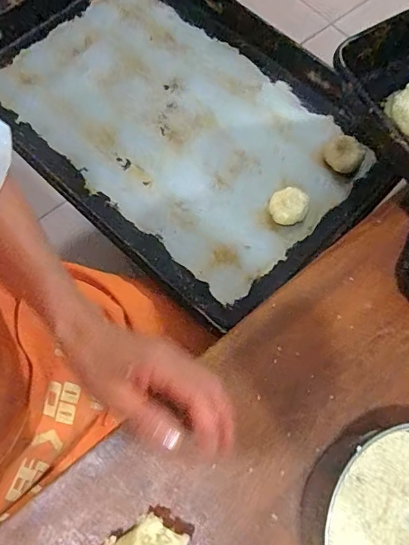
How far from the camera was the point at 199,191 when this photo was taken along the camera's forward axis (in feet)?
2.034

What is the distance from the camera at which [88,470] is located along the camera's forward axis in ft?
1.101

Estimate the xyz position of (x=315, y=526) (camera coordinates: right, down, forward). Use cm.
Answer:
(8.2, 18.7, 32.2)

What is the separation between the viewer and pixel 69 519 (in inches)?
12.76

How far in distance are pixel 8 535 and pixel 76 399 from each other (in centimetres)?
15.1

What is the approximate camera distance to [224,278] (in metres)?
0.570

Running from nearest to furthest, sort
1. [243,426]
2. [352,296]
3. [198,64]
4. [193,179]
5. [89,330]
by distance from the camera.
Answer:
[89,330], [243,426], [352,296], [193,179], [198,64]

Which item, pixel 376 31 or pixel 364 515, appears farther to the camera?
pixel 376 31

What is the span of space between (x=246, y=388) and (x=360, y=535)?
0.431 feet

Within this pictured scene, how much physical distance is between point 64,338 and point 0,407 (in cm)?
15.7

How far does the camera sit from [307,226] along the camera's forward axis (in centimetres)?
59.4

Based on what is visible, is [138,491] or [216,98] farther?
[216,98]

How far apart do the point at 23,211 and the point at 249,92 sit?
1.481ft

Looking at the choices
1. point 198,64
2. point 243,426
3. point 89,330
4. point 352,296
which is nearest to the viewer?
point 89,330

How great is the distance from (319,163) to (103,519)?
1.707ft

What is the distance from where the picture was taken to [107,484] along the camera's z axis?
0.332 metres

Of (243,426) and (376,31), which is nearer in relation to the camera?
(243,426)

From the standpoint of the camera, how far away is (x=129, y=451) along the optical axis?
33.9 cm

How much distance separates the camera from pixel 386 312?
38.1 cm

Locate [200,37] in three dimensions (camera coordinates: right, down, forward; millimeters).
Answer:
(-6, -387, 718)

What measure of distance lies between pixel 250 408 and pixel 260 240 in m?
0.285

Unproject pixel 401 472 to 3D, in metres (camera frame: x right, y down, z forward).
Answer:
(0.151, 0.153, 0.333)

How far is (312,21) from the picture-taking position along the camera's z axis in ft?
4.997
